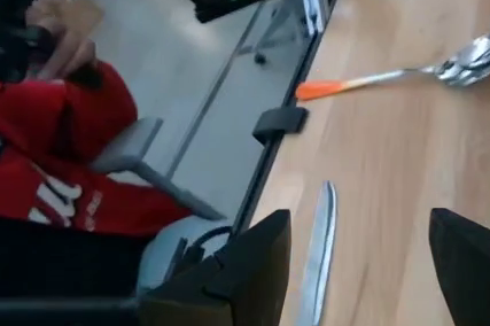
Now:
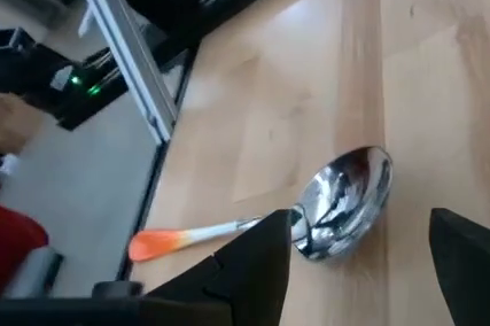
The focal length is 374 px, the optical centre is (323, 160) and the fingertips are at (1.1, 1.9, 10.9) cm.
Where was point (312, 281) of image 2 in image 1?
[452, 104]
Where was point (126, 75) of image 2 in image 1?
out of view
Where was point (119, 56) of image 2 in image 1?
out of view
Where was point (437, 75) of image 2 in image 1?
out of view
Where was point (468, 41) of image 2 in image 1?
out of view
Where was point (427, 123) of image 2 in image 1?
out of view
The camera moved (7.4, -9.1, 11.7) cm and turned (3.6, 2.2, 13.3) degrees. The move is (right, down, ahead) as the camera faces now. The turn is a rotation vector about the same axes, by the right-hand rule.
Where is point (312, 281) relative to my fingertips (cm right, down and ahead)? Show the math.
Same point in image 1: (452, 104)
Lens distortion: small
Corrected for the turn = (452, 104) rotated by (-3.6, -2.2, -13.3) degrees = (422, 102)
Disparity in y = 102 - 281 = -179 px
Pixels from centre = 102 - 160 = -58 px
Depth = (focal length * move down - pixels from centre * move ahead) / disparity = (374 * (-9.1) - (-58) * 11.7) / (-179) = (-3403.4 - (-678.6)) / (-179) = -2724.8 / (-179) = 15.2 cm
Right of the camera = (x - centre x) * depth / focal length = (312 - 323) * 15.2 / 374 = -0.4 cm
Down from the camera = (y - centre y) * depth / focal length = (281 - 160) * 15.2 / 374 = 4.9 cm
Offset = (right, down, depth) - fingertips = (-0.4, 4.9, 15.2) - (1.1, 1.9, 10.9) = (-1.5, 3.0, 4.3) cm
Would the fingertips close on that exact spot? no
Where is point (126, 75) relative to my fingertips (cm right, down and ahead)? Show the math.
Same point in image 1: out of view, so can't triangulate
Depth by eye ~ 29.0 cm
Right of the camera ~ -15.4 cm
Down from the camera ~ -6.7 cm
Offset = (right, down, depth) - fingertips = (-15.4, -6.7, 29.0) - (1.1, 1.9, 10.9) = (-16.5, -8.6, 18.1) cm
Would the fingertips close on that exact spot? no
